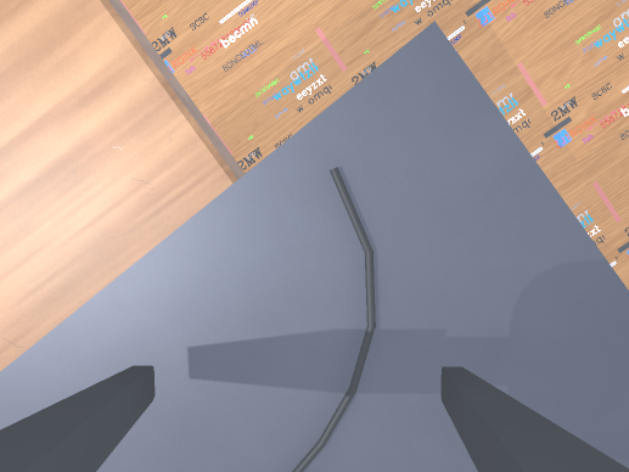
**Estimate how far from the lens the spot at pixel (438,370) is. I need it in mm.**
164 mm.

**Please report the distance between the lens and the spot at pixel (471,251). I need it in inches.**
6.3 in or so.

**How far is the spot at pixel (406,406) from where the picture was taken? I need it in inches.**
It's about 6.5 in away.

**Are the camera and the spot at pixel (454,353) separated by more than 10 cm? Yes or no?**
yes

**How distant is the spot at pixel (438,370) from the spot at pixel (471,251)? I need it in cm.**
The distance is about 4.3 cm.

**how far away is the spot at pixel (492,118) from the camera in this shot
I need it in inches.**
6.1 in.

